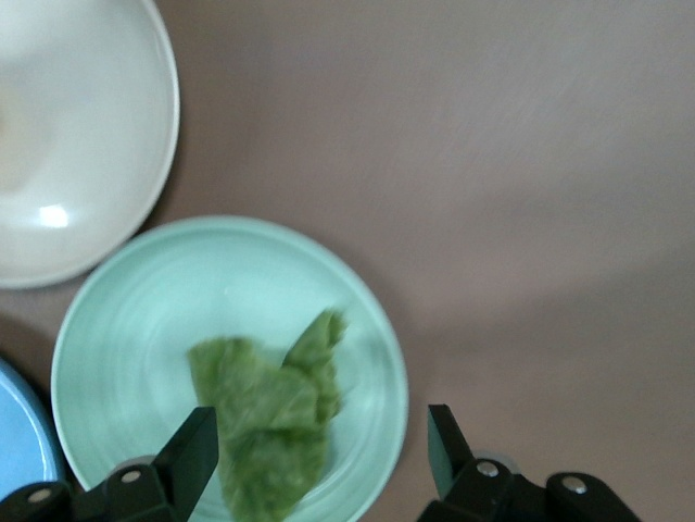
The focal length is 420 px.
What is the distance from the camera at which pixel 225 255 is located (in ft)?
0.754

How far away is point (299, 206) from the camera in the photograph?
242 millimetres

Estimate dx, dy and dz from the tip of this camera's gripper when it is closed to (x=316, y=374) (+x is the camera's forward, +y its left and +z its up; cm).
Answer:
(6.7, 0.8, -0.2)

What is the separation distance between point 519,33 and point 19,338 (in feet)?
1.143

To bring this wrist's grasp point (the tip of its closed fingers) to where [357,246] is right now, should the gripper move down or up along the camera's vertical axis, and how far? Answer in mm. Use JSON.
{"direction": "up", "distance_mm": 69}

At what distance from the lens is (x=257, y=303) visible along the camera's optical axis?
0.776ft

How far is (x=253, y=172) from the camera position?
0.242 metres

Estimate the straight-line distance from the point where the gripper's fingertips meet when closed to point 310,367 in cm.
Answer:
6.8

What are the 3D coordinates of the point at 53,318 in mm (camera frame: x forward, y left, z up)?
(259, 184, -34)

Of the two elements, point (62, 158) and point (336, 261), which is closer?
point (336, 261)

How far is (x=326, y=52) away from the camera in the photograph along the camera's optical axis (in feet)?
0.764

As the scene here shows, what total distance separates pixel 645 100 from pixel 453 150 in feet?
0.347

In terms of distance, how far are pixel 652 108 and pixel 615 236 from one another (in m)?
0.071

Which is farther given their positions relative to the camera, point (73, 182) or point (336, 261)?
point (73, 182)

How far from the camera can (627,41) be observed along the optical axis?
0.731 feet

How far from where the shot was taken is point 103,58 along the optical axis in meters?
0.235

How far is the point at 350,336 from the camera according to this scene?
23.1 centimetres

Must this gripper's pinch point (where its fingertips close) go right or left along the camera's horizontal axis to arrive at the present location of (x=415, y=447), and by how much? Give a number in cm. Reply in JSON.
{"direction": "right", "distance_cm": 5.0}

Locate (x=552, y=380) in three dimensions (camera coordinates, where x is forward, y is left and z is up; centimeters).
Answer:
(24.3, -11.8, -6.8)

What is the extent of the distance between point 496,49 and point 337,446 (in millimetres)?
238

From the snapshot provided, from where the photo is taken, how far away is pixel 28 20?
0.236 m

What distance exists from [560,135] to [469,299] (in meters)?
0.103

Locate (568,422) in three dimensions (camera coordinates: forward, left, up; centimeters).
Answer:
(24.5, -12.8, -9.4)

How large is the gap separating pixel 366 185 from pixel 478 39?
0.326ft
